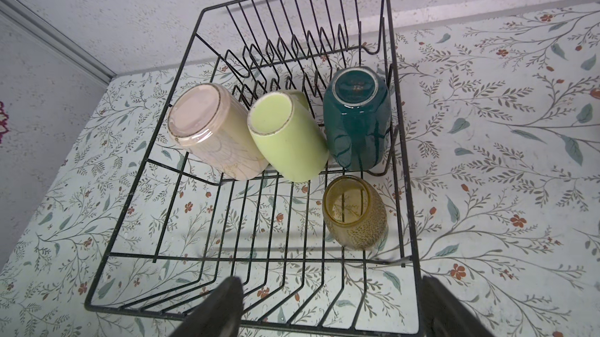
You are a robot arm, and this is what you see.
<question>I'm about to grab the mug located at x=286, y=134. How wide is it? Roughly is fine.</question>
<answer>7 cm</answer>
<question>What would a ruler say the mug located at x=286, y=134 is, lengthwise? Roughly is fine.</question>
<answer>12 cm</answer>
<question>Of the mug located at x=286, y=134 and the dish rack, which is a longer way from the camera?</question>
<answer>the dish rack</answer>
